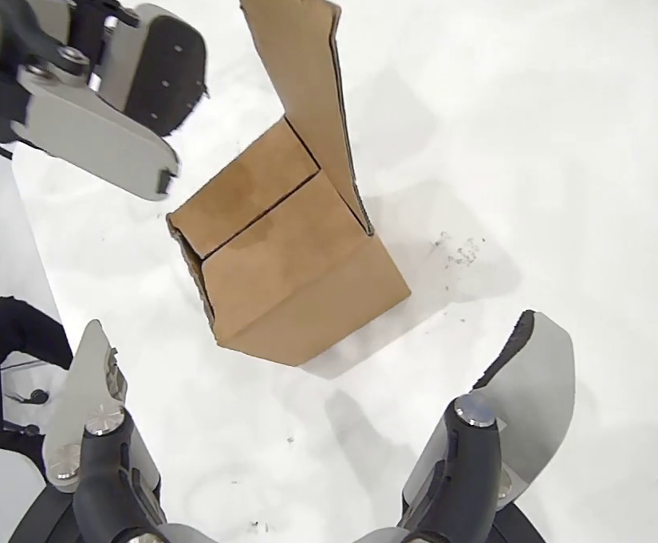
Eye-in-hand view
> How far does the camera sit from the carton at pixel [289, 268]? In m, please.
Approx. 0.157 m.
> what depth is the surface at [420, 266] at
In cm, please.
Approx. 21.4 cm.
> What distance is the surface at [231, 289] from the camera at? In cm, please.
Approx. 16.4 cm.
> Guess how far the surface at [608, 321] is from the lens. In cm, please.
Approx. 16.9 cm.
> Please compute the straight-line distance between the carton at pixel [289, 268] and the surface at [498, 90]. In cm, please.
Approx. 16.5 cm.
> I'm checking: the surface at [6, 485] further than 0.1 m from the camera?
Yes.
